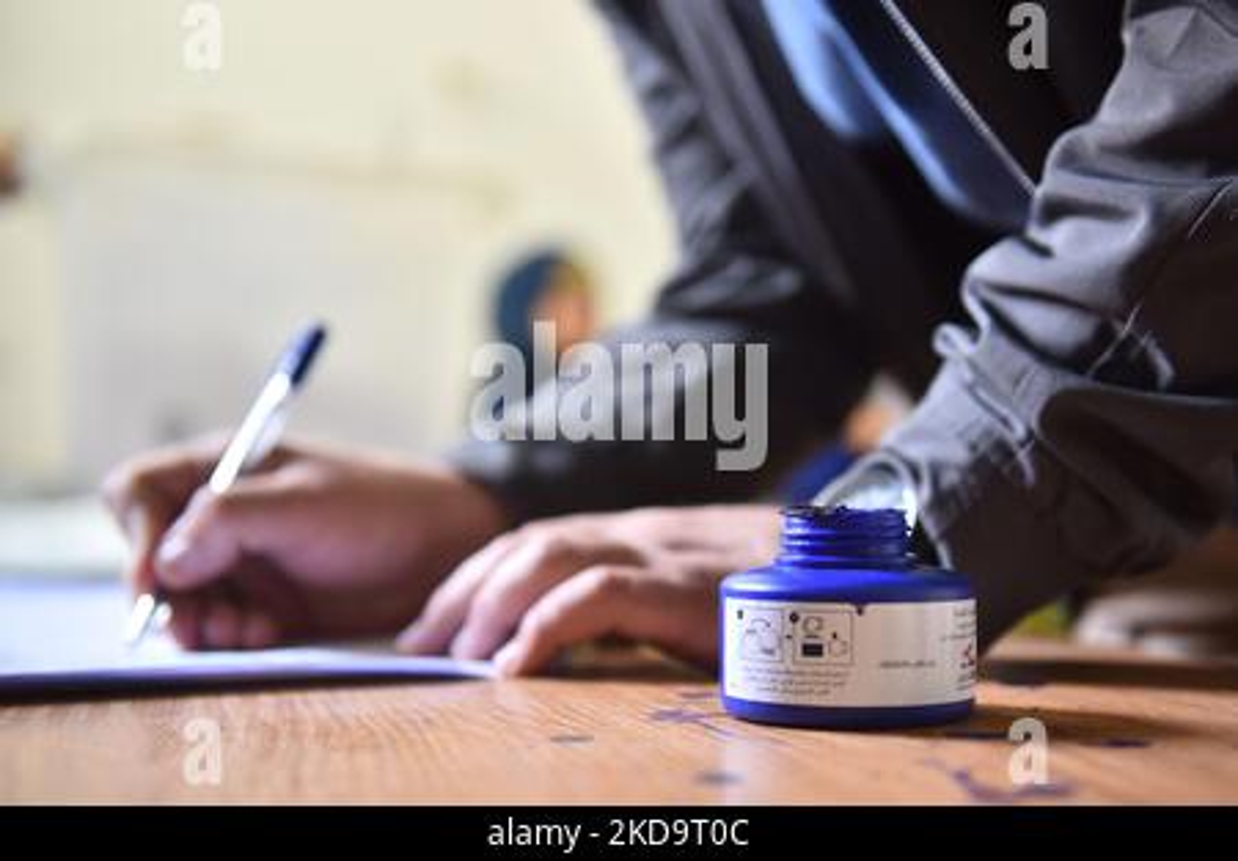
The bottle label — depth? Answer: 48.0 cm.
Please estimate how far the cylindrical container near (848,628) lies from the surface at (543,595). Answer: 13.1 cm.
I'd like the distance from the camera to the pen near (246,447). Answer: 67.3 cm.
